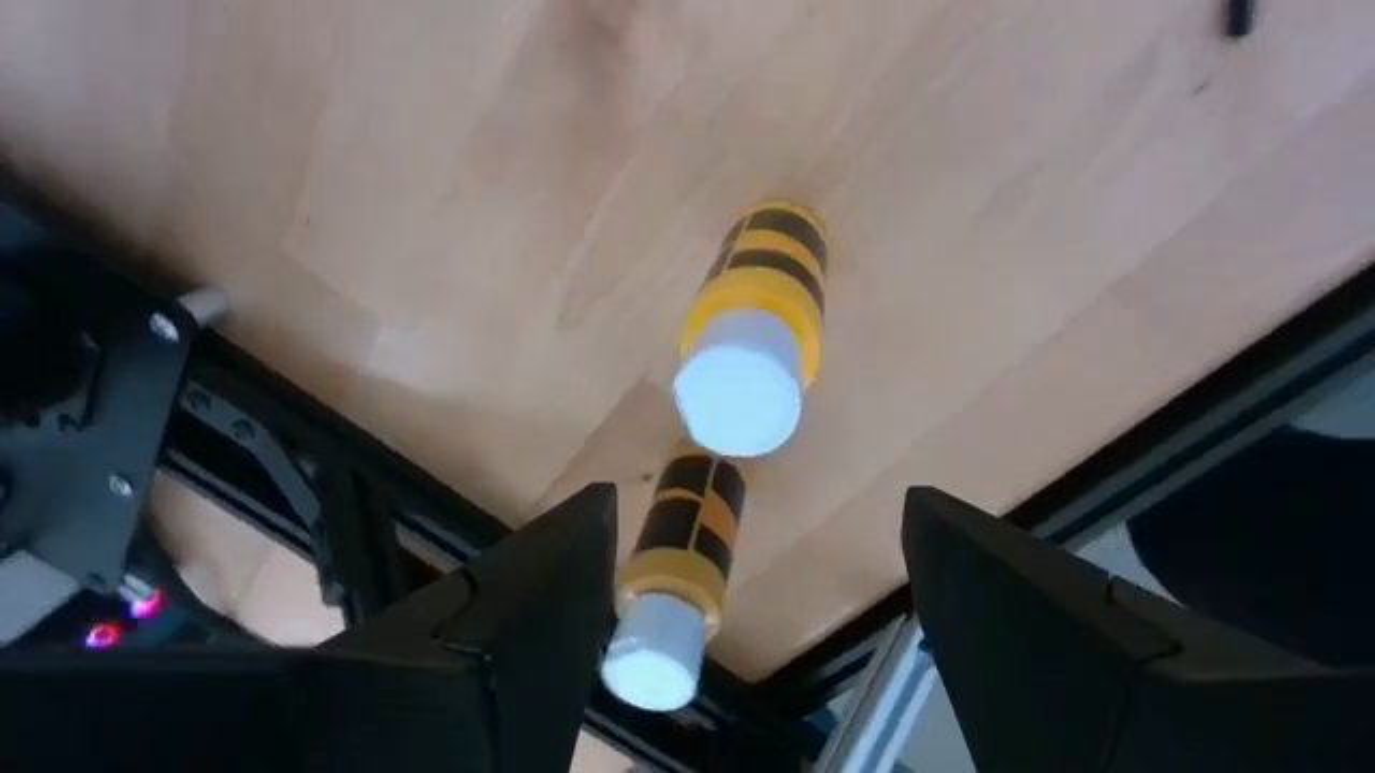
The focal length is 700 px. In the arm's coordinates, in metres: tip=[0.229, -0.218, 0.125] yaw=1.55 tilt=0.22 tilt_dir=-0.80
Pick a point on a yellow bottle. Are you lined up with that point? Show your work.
Yellow bottle: pixel (753, 331)
Where the gripper would land: (773, 393)
Error right in the image ≈ -0.005 m
Error up in the image ≈ 0.010 m
Image right, in the arm's axes = (cos(yaw), sin(yaw)) = (cos(1.55), sin(1.55)) = (0.021, 1.000)
Image up, in the arm's axes = (-sin(yaw), cos(yaw)) = (-1.000, 0.021)
Move = error right · image right + error up · image up = -0.005 · (0.021, 1.000) + 0.010 · (-1.000, 0.021) = (-0.010, -0.005) m
Goal = tip + move = (0.229, -0.218) + (-0.010, -0.005) = (0.219, -0.223) m
Distance to move = √((-0.010)² + (-0.005)²) = 0.011 m
Lined up (within 0.02 m)? 0.011 < 0.02, so yes
